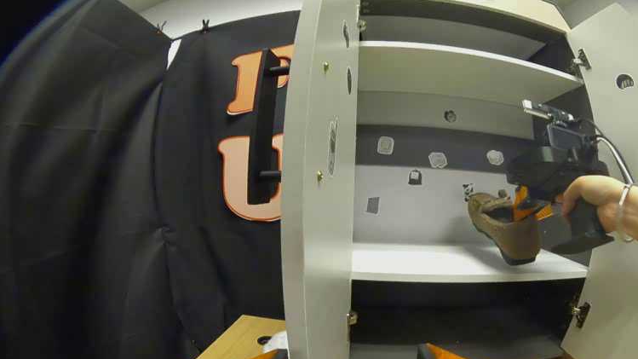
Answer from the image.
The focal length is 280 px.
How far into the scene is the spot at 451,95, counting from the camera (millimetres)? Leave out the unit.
598
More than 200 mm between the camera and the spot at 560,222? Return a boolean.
true
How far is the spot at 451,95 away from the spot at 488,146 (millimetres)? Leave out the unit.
170
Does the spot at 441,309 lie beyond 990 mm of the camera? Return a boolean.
false
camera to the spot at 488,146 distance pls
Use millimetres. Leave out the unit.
584
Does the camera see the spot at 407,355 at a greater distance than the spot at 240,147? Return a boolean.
false
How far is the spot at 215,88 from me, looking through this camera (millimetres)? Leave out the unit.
1111
